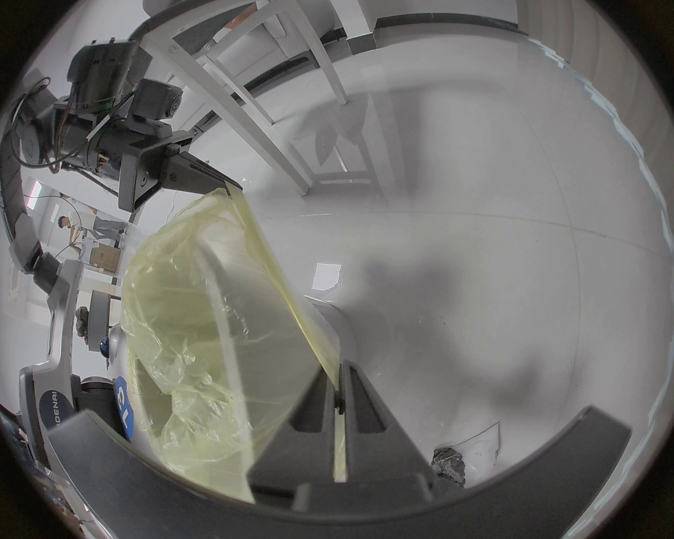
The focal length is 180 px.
the spot at (317, 240) observed depth: 36 cm
distance from camera to the spot at (485, 379): 19 cm
point-to-point distance the spot at (402, 417)–the spot at (317, 240): 34 cm
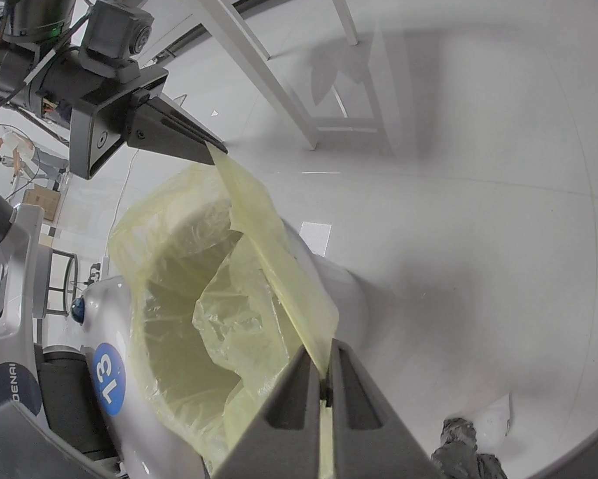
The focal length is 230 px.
the spot at (292, 54) observed depth: 61 cm
distance from camera to the spot at (503, 344): 23 cm
point-to-point distance the spot at (483, 208)–the spot at (489, 74): 32 cm
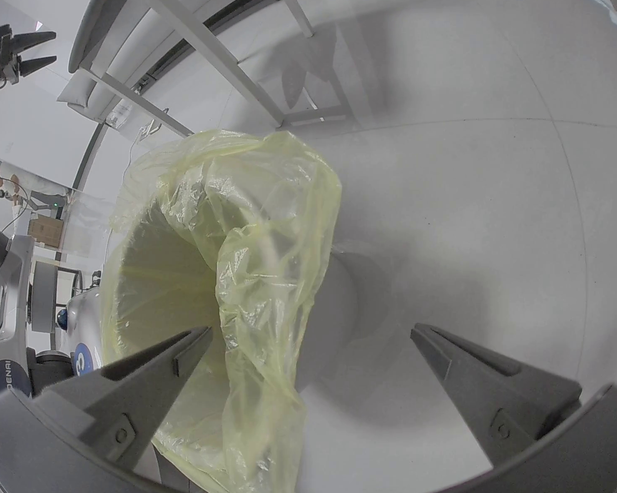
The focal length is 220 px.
the spot at (113, 176) observed depth: 108 cm
distance from camera to the spot at (409, 301): 28 cm
point-to-point distance the spot at (354, 68)–the spot at (383, 158): 26 cm
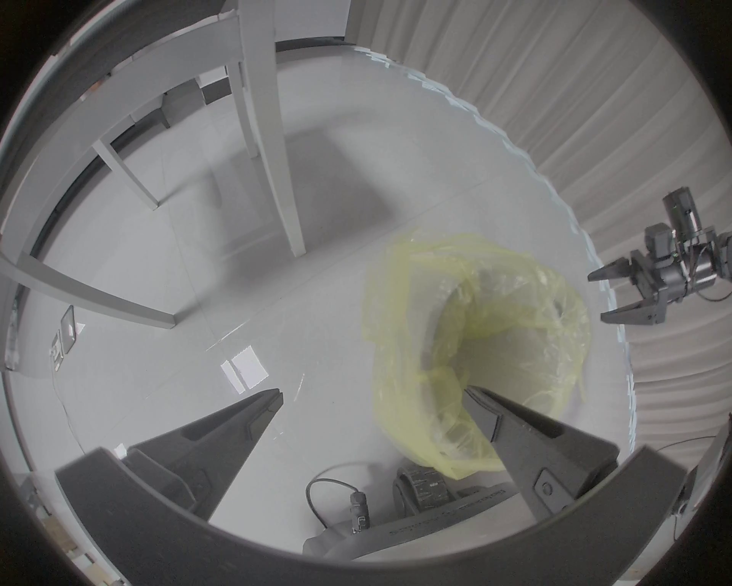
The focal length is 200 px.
the spot at (213, 290) observed depth: 36 cm
distance from camera to the spot at (278, 426): 32 cm
point-to-point distance the spot at (296, 466)–the spot at (220, 294): 38 cm
